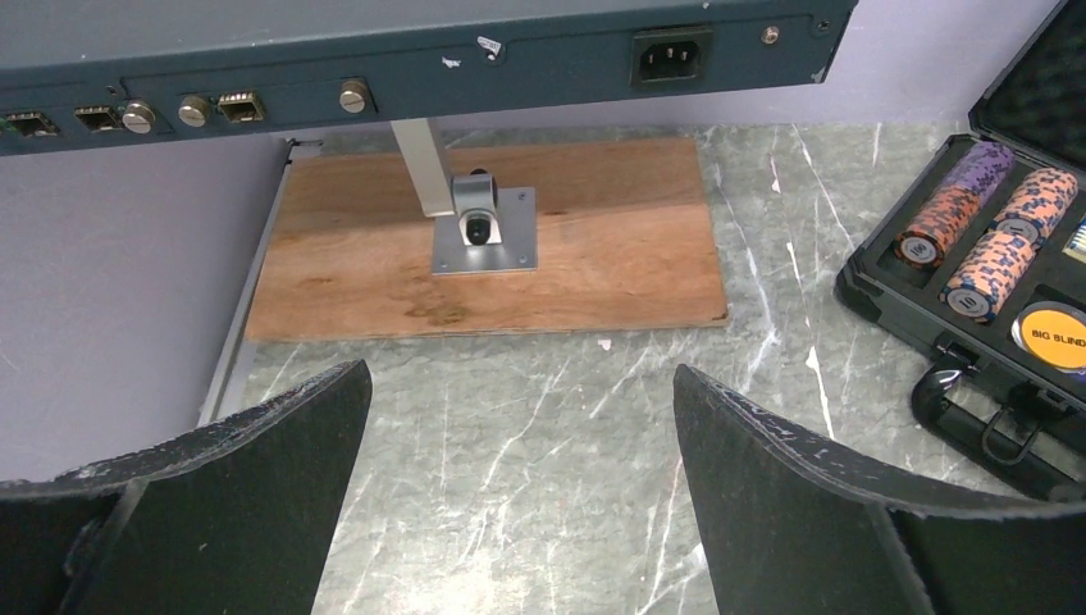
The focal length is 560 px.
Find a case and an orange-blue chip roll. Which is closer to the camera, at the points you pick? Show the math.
Case: pixel (1027, 114), depth ~ 49.7 cm
Orange-blue chip roll: pixel (979, 288), depth ~ 41.9 cm
Depths: 41.9 < 49.7
Closer: orange-blue chip roll
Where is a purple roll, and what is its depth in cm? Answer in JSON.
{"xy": [979, 173], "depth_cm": 47.3}
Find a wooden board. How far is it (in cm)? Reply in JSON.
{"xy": [628, 274], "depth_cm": 51.2}
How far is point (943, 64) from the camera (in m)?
0.543
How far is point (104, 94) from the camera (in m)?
0.223
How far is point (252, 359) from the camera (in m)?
0.511
